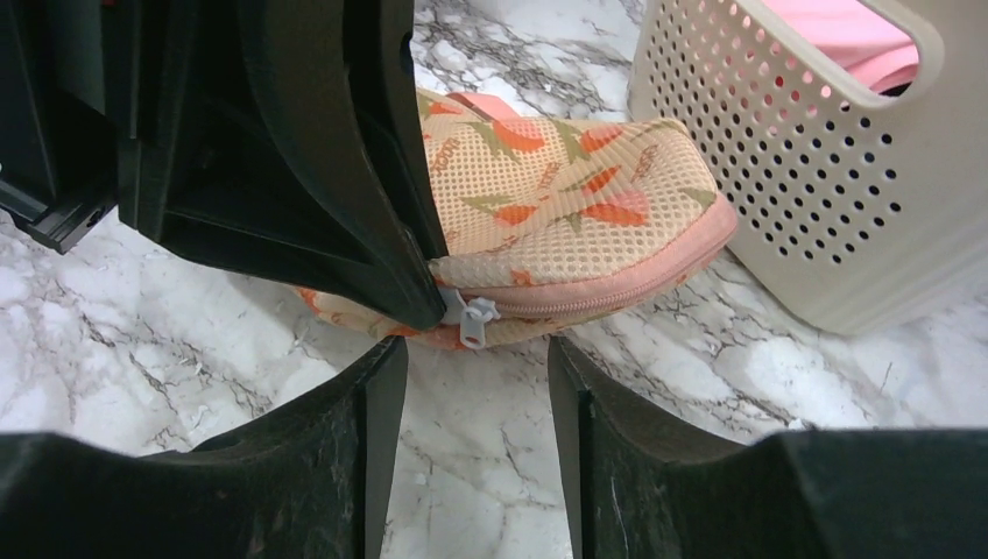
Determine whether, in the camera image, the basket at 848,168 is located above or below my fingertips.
above
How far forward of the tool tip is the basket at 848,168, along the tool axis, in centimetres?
around 9.1 centimetres
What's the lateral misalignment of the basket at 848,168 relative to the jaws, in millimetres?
right by 158 millimetres
